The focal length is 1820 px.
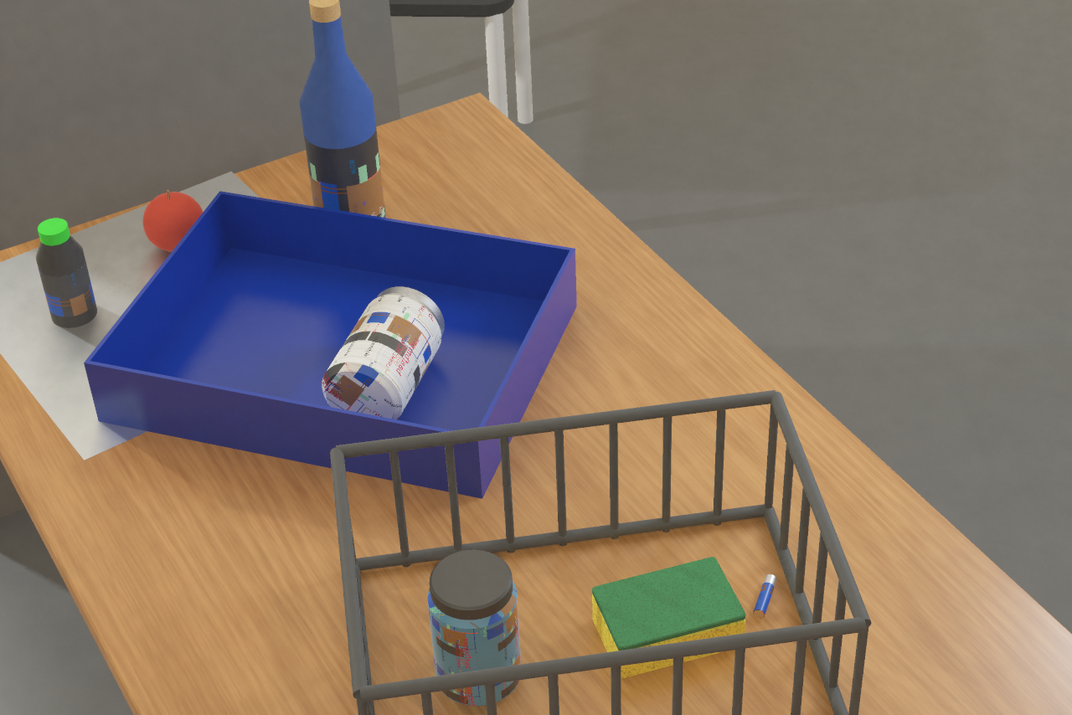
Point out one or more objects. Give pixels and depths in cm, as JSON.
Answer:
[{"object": "battery", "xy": [765, 596], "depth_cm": 156.6}, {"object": "jar", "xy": [385, 354], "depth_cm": 172.6}]

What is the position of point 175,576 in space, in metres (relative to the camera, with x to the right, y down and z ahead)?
(-0.321, 0.195, 1.624)

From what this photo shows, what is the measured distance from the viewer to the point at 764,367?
1817 mm

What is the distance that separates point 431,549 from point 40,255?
1.809 feet

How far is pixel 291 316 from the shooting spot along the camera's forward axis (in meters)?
1.903

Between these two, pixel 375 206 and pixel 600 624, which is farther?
pixel 375 206

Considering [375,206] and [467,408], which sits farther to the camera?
[375,206]

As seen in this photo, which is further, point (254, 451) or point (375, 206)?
point (375, 206)

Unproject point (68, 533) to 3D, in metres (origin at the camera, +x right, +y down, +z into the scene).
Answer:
(-0.429, 0.162, 1.670)

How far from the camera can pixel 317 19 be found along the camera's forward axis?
1810 mm

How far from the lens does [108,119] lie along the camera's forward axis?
2.314 meters

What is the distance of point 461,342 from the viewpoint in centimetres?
186.0

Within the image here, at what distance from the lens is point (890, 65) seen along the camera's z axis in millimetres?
3436

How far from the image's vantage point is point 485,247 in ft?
6.191

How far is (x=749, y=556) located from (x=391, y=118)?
1.125m

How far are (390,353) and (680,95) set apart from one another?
1.769 metres

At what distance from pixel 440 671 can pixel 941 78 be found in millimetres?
2225

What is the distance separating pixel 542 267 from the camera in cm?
188.0
